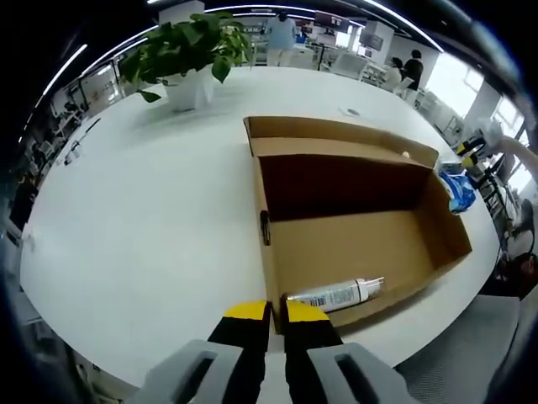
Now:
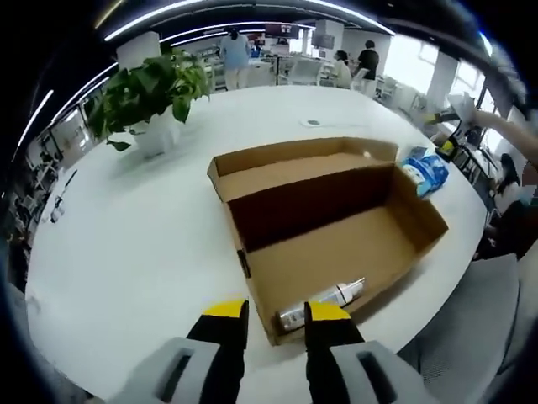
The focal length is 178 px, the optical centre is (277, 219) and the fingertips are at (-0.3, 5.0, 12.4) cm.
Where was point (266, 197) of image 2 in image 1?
[300, 164]
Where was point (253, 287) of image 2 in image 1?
[270, 256]
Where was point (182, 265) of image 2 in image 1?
[194, 223]
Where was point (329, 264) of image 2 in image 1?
[352, 255]
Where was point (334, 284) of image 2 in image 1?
[353, 277]
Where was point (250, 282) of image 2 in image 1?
[268, 250]
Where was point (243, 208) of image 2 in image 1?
[274, 168]
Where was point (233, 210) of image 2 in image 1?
[263, 167]
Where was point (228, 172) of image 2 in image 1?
[260, 135]
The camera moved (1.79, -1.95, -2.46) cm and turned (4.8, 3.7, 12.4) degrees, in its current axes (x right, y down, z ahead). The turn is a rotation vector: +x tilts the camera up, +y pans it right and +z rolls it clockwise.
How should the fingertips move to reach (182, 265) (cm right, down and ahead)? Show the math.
In image 1: (194, 223)
Lens distortion: too large to triangulate
Depth by eye ~ 23.7 cm
Right of the camera ~ -14.5 cm
Down from the camera ~ 7.0 cm
From the fingertips = (right, down, depth) - fingertips = (-14.5, 7.0, 23.7) - (-0.3, 5.0, 12.4) = (-14.2, 2.0, 11.3) cm
Is that point where the fingertips would close? no
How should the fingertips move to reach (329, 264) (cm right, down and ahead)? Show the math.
In image 1: (352, 255)
Lens distortion: too large to triangulate
Depth by eye ~ 24.2 cm
Right of the camera ~ 7.5 cm
Down from the camera ~ 6.5 cm
From the fingertips = (right, down, depth) - fingertips = (7.5, 6.5, 24.2) - (-0.3, 5.0, 12.4) = (7.8, 1.5, 11.8) cm
Is that point where the fingertips would close? no
